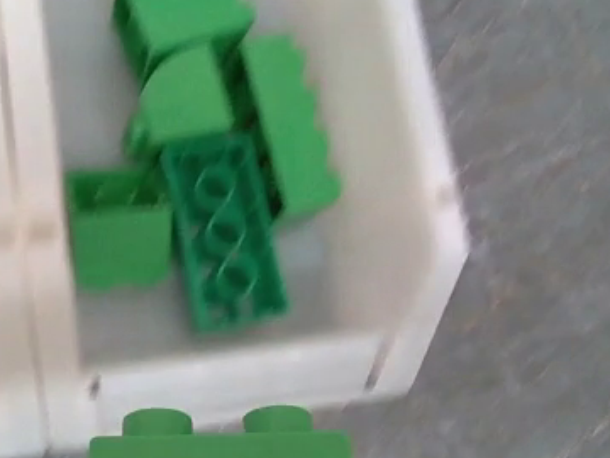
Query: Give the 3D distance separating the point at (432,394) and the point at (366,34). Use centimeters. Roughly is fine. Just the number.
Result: 14
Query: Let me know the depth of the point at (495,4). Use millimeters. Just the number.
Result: 323
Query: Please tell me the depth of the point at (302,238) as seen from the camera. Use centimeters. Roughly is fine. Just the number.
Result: 26
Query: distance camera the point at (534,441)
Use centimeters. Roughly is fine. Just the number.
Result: 28
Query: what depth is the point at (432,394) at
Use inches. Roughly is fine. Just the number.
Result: 11
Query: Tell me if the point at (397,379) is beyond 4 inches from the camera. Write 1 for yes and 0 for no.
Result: 1
